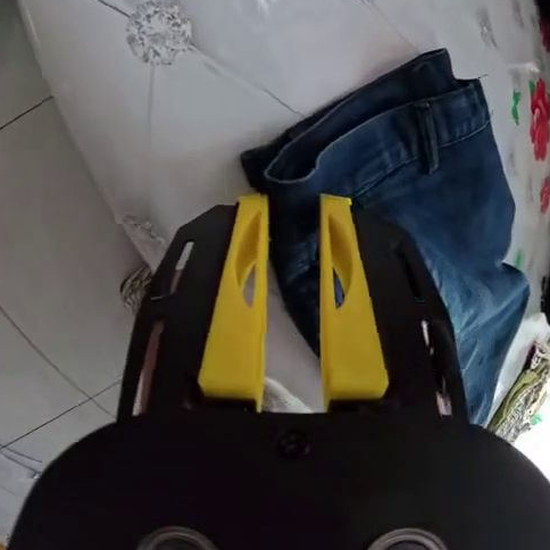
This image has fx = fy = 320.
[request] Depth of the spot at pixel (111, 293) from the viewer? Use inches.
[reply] 34.0
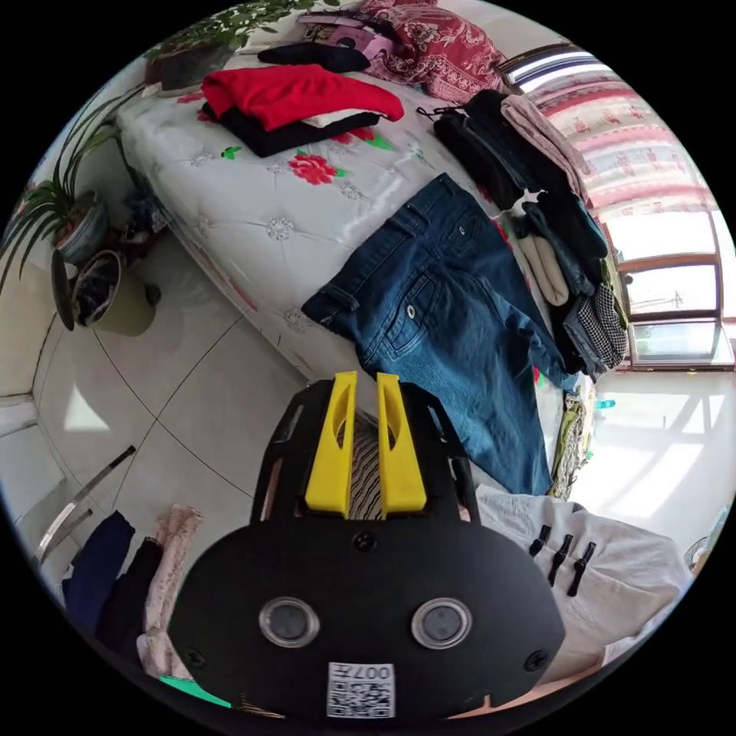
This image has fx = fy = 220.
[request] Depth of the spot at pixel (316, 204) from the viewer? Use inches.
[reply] 8.3
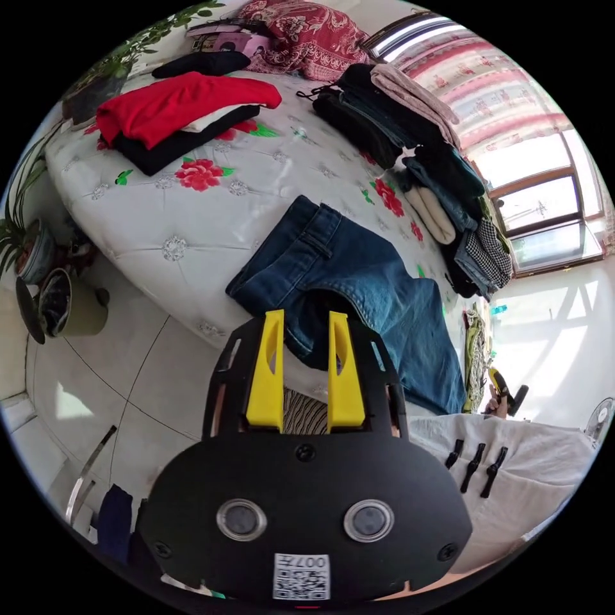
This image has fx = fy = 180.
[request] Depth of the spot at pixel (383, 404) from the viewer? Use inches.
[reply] 2.6
